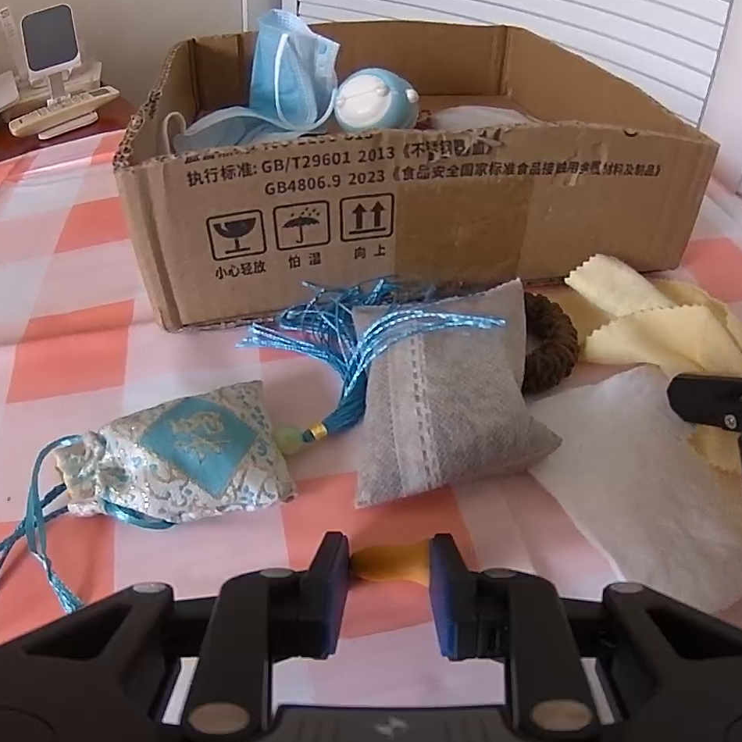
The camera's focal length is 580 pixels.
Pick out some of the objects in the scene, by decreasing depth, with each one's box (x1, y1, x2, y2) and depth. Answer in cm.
1. blue face mask: [163, 9, 339, 155], 28.3 cm
2. blue and white ball: [334, 68, 419, 132], 28.0 cm
3. brown hair tie: [522, 291, 580, 395], 21.0 cm
4. cardboard box: [113, 21, 717, 330], 19.6 cm
5. gray fabric pouch: [355, 280, 561, 507], 17.6 cm

